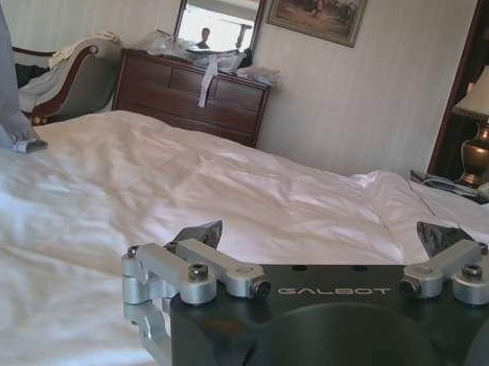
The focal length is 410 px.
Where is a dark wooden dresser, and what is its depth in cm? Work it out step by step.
Pixel: (160, 88)
Endpoints: (118, 78), (262, 116)
Apparent size = sqrt((262 - 118)^2 + (116 - 78)^2) = 149 px
Real size: about 114.9 cm
Depth = focal length * real size / apparent size = 410 * 114.9 / 149 = 316.2 cm
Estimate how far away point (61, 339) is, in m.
0.419
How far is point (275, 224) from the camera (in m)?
0.898
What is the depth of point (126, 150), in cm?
118.5
